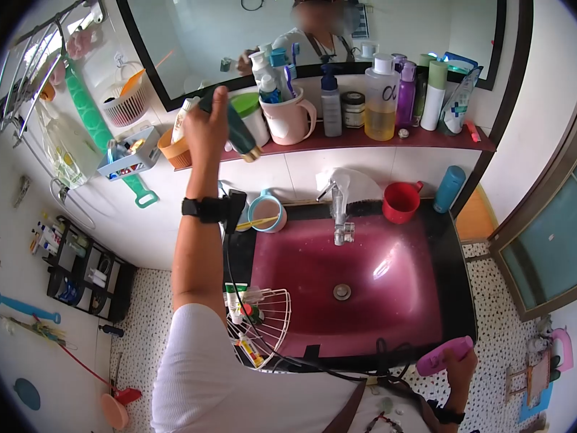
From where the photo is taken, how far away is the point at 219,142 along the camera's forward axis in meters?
0.29

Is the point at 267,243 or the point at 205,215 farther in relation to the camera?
the point at 267,243

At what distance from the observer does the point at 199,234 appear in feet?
0.97

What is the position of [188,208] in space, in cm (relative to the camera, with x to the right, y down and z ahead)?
(-14.3, -1.1, 29.3)

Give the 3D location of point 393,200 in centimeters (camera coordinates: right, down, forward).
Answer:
(33.4, -5.3, 64.7)

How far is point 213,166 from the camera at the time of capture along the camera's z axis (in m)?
0.30

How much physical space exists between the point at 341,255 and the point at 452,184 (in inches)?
15.98

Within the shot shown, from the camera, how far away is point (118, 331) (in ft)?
4.17

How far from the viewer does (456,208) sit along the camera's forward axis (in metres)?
0.65

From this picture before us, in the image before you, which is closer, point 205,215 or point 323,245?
point 205,215

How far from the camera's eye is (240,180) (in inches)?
26.09

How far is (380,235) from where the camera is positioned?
2.107ft

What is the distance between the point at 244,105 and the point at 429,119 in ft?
1.27

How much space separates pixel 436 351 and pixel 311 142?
552 mm

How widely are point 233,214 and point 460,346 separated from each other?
0.53 metres

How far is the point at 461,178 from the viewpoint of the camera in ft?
1.55

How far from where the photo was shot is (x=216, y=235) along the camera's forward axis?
0.33 meters

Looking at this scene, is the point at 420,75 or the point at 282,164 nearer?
the point at 420,75

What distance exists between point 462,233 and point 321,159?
1378 mm

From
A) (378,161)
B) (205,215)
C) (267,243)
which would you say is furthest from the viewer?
(267,243)

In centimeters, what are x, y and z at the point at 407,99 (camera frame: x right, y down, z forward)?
(23.3, -23.5, 35.1)

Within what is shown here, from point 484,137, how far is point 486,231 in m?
1.28

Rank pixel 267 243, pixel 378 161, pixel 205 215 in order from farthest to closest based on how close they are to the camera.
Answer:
pixel 267 243 → pixel 378 161 → pixel 205 215
